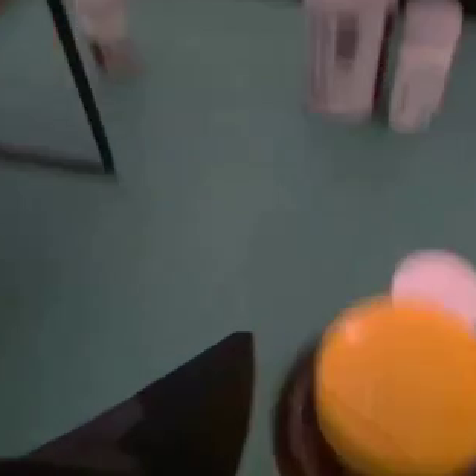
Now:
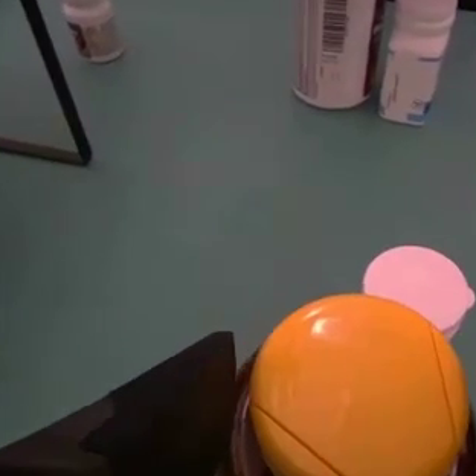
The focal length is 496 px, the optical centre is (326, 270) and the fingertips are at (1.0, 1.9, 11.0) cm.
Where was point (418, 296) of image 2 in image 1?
[441, 299]
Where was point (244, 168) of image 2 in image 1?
[264, 178]
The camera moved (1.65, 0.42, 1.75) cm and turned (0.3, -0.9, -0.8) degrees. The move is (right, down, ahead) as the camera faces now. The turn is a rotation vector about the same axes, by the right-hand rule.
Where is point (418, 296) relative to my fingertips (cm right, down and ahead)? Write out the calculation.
In image 1: (441, 299)
Lens distortion: small
Without the rotation = (441, 299) rotated by (-0.3, 0.9, 0.8) degrees = (449, 303)
Disparity in x = 449 - 418 = 31 px
Pixels from centre = 449 - 326 = 123 px
Depth = (focal length · move right - pixels from centre · move ahead) / disparity = (496 · 1.65 - 123 · 1.75) / 31 = (818.4 - 215.25) / 31 = 603.15 / 31 = 19.5 cm
Right of the camera = (x - centre x) · depth / focal length = (418 - 326) · 19.5 / 496 = 3.6 cm
Down from the camera = (y - centre y) · depth / focal length = (296 - 270) · 19.5 / 496 = 1.0 cm
From the fingertips = (right, down, depth) - fingertips = (3.6, 1.0, 19.5) - (1.0, 1.9, 11.0) = (2.6, -0.9, 8.5) cm
Between the fingers? no
